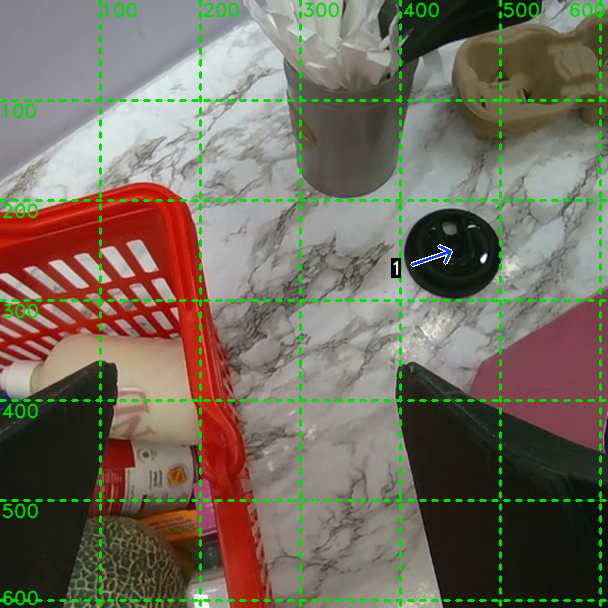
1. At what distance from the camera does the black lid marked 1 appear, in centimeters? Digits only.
46.4
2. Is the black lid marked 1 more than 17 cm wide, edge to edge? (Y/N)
N
